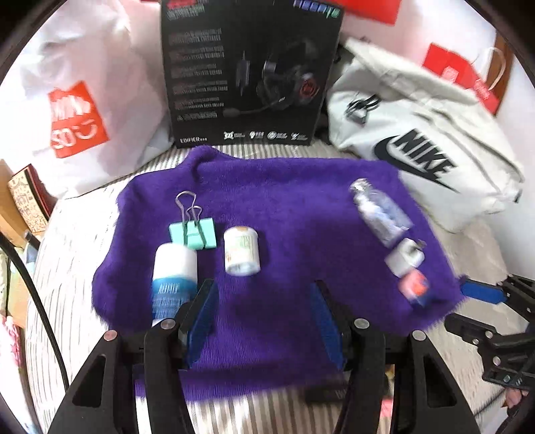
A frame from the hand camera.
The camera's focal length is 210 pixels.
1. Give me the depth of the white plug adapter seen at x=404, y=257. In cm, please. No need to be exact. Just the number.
17
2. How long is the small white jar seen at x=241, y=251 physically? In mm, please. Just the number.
43
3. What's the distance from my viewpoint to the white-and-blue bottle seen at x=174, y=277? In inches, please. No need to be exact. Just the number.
5
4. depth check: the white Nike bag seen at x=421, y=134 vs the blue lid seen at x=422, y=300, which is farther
white Nike bag
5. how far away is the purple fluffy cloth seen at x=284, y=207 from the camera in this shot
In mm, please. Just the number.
219
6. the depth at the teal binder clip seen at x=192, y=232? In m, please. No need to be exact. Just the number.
0.18
